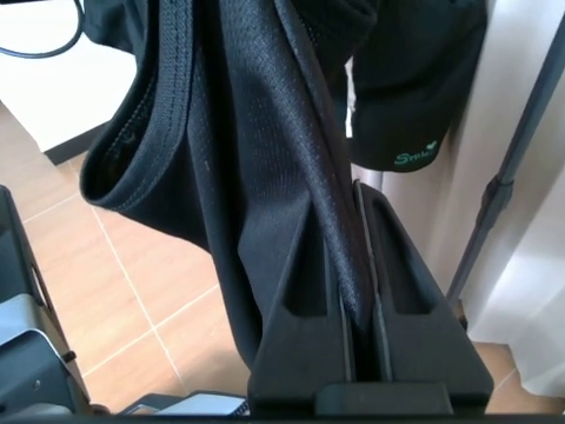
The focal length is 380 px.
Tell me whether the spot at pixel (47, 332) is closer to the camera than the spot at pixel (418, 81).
yep
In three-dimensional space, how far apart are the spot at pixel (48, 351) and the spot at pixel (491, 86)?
about 71.0 centimeters
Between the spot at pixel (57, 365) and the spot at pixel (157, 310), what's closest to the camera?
the spot at pixel (57, 365)
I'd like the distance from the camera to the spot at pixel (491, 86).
about 60.5 centimeters
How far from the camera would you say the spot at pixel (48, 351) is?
about 40.1 centimeters
